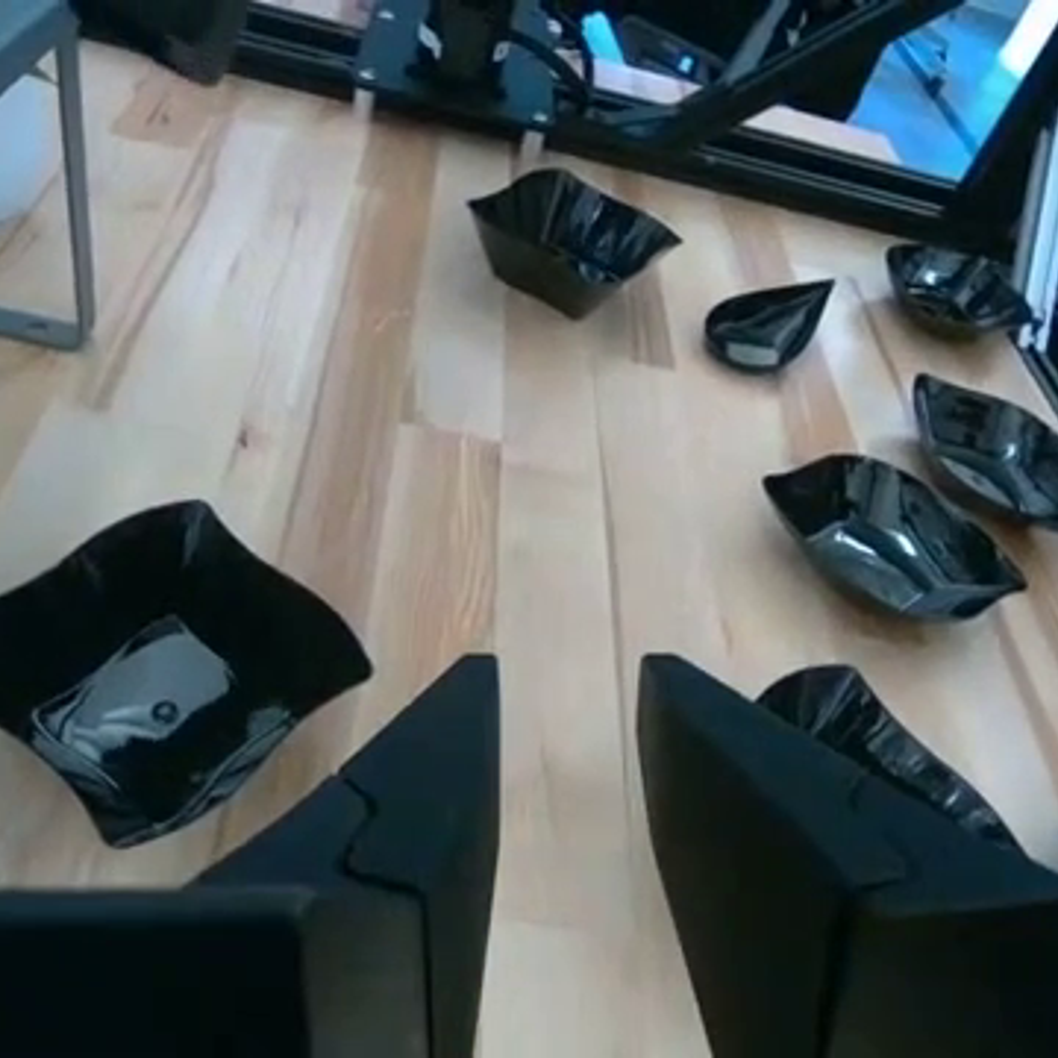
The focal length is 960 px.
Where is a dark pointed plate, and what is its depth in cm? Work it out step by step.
Pixel: (903, 553)
Edge pixels: (796, 469), (979, 612)
Apparent size = √((979 − 796)² + (612 − 469)²) = 232 px
True size ≈ 8.8 cm
Distance from the camera = focal length × true size ÷ apparent size = 960 × 8.8 ÷ 232 = 36.4 cm
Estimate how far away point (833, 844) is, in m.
0.064
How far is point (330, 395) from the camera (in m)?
0.392
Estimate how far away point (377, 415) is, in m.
0.390
